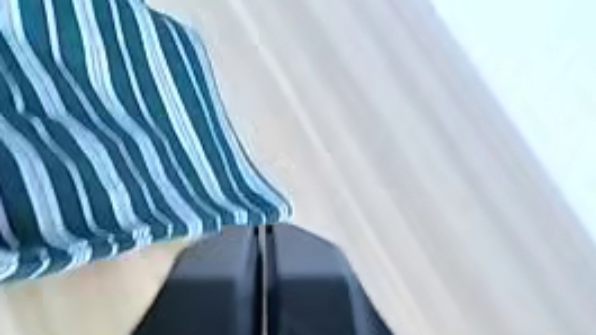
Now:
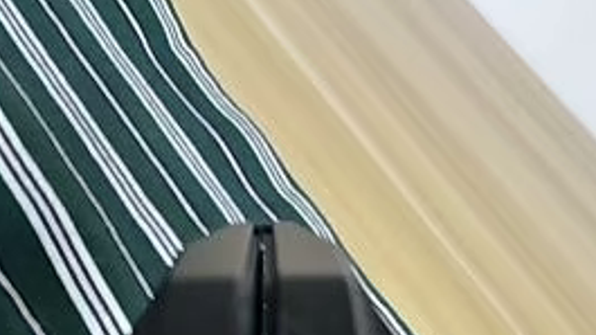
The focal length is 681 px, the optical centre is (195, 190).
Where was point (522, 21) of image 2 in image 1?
[460, 38]
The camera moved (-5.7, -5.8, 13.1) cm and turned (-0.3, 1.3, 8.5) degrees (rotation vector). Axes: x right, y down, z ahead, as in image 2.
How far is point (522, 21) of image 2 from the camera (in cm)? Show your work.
Same point in image 1: (460, 38)
Lens distortion: small
Without the rotation = (460, 38) rotated by (0.3, -1.3, -8.5) degrees = (417, -1)
Disparity in x = 417 − 522 = -105 px
Pixels from centre = 417 − 195 = 222 px
Depth = (focal length × move right − pixels from centre × move ahead) / disparity = (681 × (-5.7) − 222 × 13.1) / (-105) = (-3881.7 − 2908.2) / (-105) = -6789.9 / (-105) = 64.7 cm
